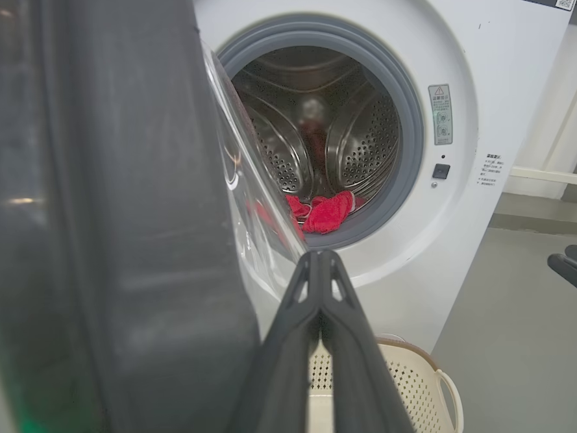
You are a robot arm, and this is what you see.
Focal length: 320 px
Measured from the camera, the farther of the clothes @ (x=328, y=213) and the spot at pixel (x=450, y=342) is the spot at pixel (x=450, y=342).
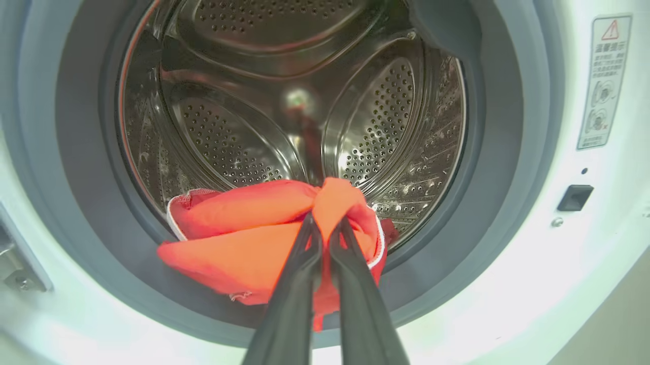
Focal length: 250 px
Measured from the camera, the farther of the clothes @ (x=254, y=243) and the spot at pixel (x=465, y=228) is the spot at pixel (x=465, y=228).
